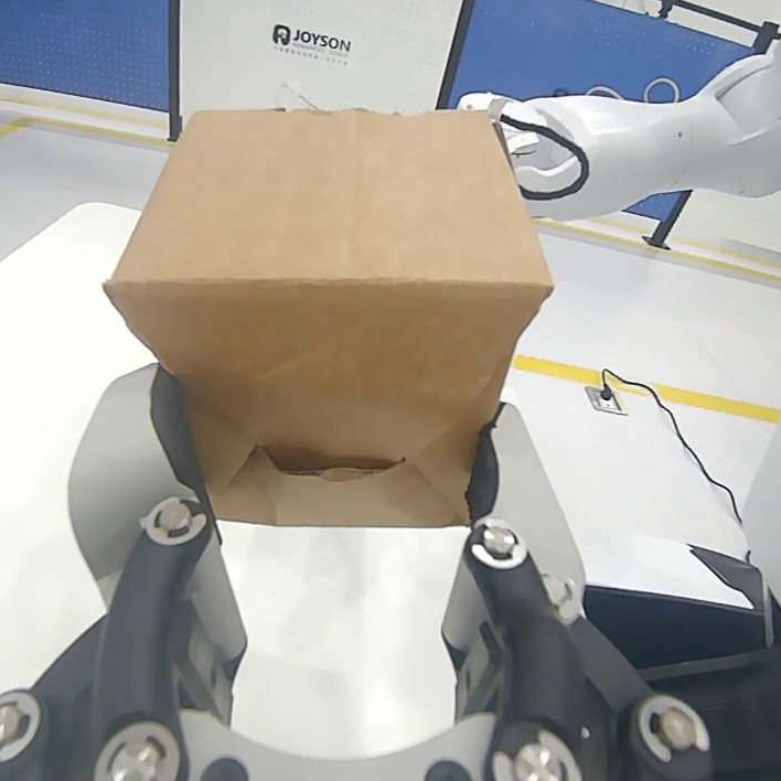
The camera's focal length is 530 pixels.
**camera to the small brown cardboard carton at (340,281) distance pls**
3.4 in.

**How long is the small brown cardboard carton at (340,281)?**
It measures roughly 4.1 in.

**Tell me the width of the small brown cardboard carton at (340,281) in the real world.**
About 2.8 in, judging by the image.

